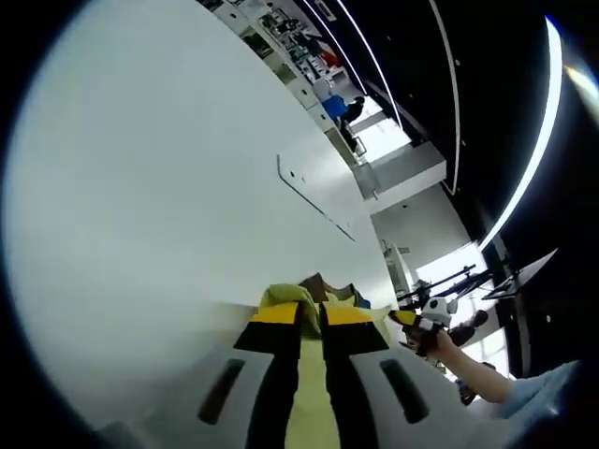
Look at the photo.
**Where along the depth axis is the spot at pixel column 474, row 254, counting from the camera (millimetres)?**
3523

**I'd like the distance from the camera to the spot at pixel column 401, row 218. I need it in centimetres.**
479.2

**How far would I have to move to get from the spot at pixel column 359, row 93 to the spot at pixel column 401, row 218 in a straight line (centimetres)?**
447.4

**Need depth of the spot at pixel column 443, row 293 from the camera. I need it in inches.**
32.6

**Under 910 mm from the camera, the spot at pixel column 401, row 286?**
no

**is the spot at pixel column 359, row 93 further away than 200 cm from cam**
yes

